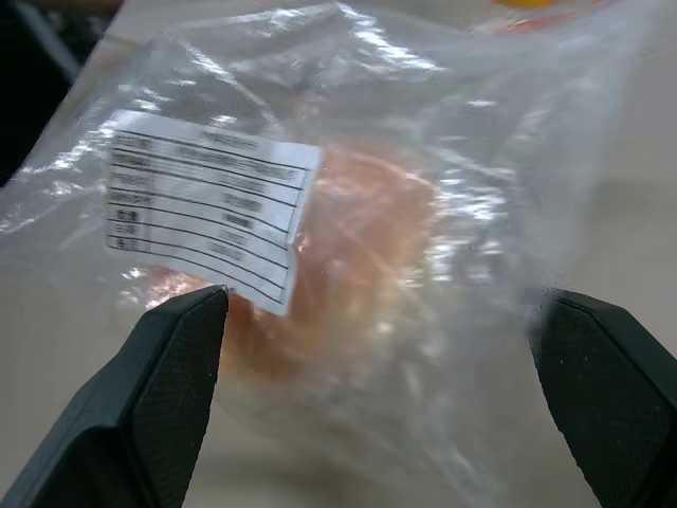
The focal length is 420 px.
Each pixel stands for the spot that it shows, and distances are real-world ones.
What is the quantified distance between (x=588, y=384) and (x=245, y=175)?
0.088m

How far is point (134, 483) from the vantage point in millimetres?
61

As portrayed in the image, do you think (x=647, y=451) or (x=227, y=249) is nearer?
(x=647, y=451)

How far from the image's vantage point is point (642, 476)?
63mm

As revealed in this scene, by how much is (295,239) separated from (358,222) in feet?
0.052

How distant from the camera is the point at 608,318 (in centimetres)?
7.4

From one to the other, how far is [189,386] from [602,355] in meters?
0.074

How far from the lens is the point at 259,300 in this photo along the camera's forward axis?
0.099 meters

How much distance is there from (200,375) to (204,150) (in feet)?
0.204

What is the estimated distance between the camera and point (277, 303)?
98 millimetres

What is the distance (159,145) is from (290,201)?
0.046 metres

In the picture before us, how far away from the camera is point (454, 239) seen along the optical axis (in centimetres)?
9.4

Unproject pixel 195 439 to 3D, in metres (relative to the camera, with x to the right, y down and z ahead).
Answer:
(-0.026, 0.035, 0.077)

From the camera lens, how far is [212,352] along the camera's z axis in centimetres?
8.8

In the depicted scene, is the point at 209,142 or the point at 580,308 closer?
the point at 580,308

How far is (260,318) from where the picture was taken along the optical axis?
9.9 cm

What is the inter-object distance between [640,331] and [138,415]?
81 millimetres

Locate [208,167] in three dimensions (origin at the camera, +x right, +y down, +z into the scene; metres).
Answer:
(-0.033, -0.023, 0.112)

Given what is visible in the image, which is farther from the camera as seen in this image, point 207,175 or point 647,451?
point 207,175

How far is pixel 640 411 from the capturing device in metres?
0.064

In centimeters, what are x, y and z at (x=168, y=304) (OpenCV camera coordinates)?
(-3.2, 1.0, 8.1)
